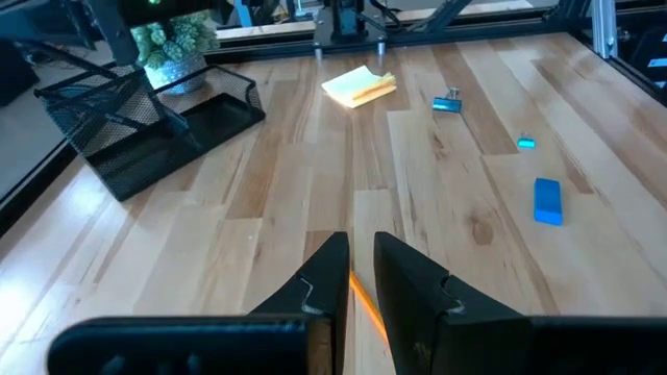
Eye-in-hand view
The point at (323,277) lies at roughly 72 mm from the camera.
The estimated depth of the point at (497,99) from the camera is 438 mm.
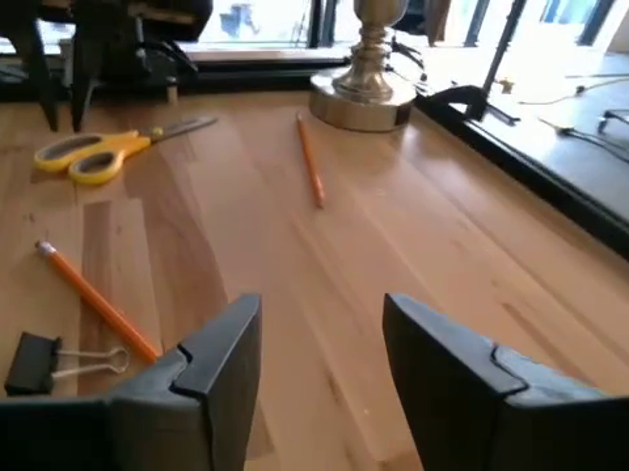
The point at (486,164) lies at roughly 463 mm from the camera.
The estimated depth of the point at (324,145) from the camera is 450 mm.
